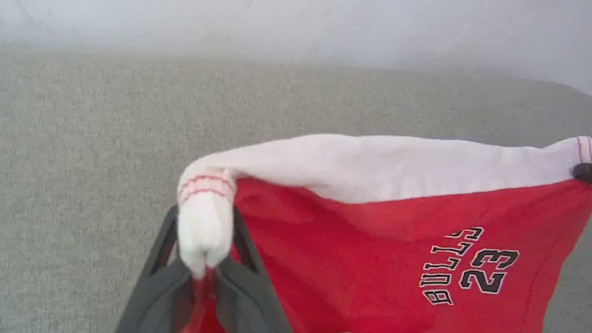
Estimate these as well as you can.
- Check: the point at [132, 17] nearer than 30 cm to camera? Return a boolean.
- false
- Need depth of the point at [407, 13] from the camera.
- roughly 56.5 cm
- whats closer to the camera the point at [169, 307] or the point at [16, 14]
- the point at [169, 307]
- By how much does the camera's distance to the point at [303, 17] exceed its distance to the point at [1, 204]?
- roughly 29.7 cm
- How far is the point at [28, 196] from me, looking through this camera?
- roughly 23.7 cm
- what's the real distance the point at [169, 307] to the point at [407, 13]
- roughly 57.4 cm
